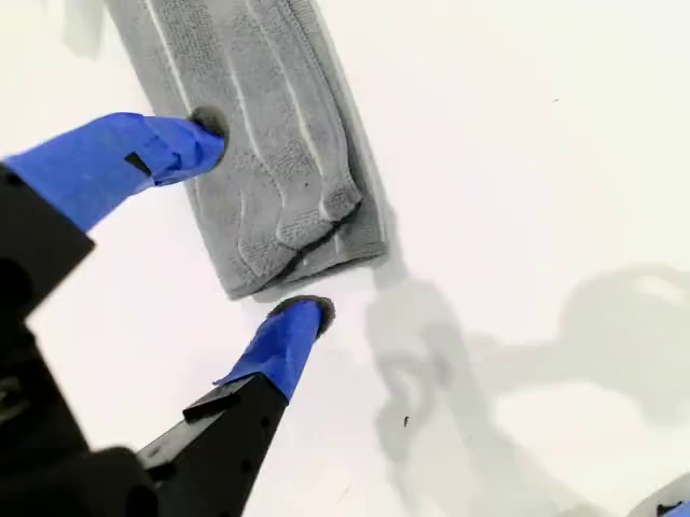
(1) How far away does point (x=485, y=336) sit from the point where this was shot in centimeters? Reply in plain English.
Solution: Maybe 15.6 cm.
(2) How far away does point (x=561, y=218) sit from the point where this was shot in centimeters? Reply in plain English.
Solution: Maybe 13.9 cm.
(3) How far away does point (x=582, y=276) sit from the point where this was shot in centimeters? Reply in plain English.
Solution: Maybe 13.9 cm.
